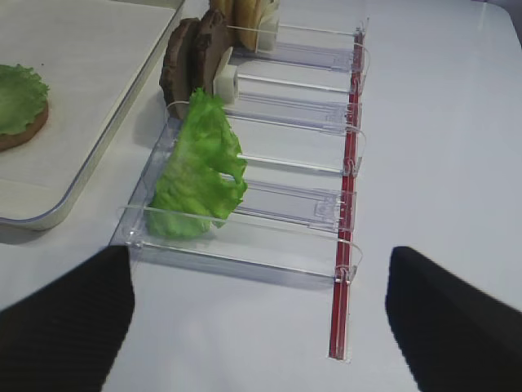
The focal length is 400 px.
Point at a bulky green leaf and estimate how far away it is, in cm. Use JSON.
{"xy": [197, 167], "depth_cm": 29.0}
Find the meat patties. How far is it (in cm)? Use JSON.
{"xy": [179, 65], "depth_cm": 33.3}
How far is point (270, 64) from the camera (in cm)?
46.4
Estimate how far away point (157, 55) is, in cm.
46.4
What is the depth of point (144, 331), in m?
0.279
